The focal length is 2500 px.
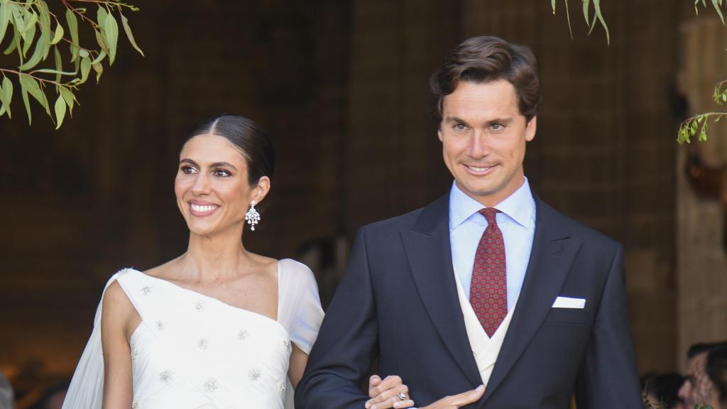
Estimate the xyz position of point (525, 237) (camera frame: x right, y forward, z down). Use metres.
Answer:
(0.44, 6.74, 0.09)

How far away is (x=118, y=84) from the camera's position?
30.3 m

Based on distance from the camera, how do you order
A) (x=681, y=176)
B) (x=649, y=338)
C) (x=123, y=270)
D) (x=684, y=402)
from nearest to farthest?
(x=123, y=270)
(x=684, y=402)
(x=681, y=176)
(x=649, y=338)

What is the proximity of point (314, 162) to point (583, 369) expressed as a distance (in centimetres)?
2502

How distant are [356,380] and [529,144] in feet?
46.6

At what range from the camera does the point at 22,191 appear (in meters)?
30.4

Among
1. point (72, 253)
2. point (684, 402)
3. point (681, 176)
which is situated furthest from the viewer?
point (72, 253)

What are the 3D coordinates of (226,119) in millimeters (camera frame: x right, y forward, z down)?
(-423, 7691, -261)

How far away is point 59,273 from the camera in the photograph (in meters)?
30.1

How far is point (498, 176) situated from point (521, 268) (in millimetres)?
252

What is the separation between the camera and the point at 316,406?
6.43 metres

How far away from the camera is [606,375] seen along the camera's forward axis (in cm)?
646

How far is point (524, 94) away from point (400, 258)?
1.80ft

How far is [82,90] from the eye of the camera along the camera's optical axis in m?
30.3

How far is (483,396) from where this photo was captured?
631cm

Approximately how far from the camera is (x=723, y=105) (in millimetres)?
14953

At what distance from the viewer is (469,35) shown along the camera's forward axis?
21781 mm

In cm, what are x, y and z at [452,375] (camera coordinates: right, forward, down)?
(23, 641, 44)

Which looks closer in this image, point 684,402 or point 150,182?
point 684,402

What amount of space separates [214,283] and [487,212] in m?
1.18

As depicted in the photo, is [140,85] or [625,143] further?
[140,85]

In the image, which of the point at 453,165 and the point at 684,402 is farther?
the point at 684,402

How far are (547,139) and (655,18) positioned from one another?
181 cm
